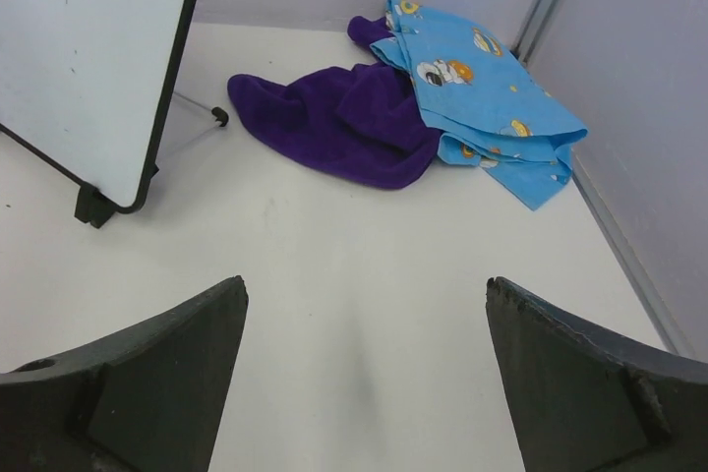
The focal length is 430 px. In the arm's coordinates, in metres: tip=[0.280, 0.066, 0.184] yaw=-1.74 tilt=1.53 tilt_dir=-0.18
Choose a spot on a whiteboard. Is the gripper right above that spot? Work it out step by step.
Whiteboard: at (62, 61)
Spot straight below the gripper: (329, 415)
Offset right in the picture ≈ -0.218 m
Offset up in the picture ≈ 0.217 m
Picture right, in the arm's axes = (cos(yaw), sin(yaw)) = (cos(-1.74), sin(-1.74)) = (-0.168, -0.986)
Picture up, in the arm's axes = (-sin(yaw), cos(yaw)) = (0.986, -0.168)
Move = offset right × picture right + offset up × picture up = -0.218 × (-0.168, -0.986) + 0.217 × (0.986, -0.168) = (0.251, 0.178) m
Goal = tip + move = (0.280, 0.066) + (0.251, 0.178) = (0.531, 0.244) m
Length of the move = √(0.251² + 0.178²) = 0.308 m
Lined up (within 0.02 m)? 0.308 ≥ 0.02, so no
